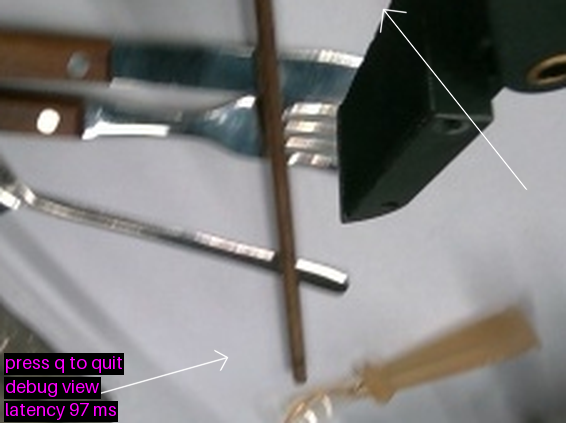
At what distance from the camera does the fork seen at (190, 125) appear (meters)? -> 0.175 m
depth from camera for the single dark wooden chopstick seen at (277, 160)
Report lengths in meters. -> 0.188 m
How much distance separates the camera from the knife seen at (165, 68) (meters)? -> 0.160 m
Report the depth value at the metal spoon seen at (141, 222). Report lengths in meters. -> 0.194 m
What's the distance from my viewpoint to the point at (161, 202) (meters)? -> 0.191 m
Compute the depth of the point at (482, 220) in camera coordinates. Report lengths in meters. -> 0.229 m
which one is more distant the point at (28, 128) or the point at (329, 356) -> the point at (329, 356)
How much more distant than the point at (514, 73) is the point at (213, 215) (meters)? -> 0.132 m
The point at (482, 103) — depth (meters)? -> 0.069 m
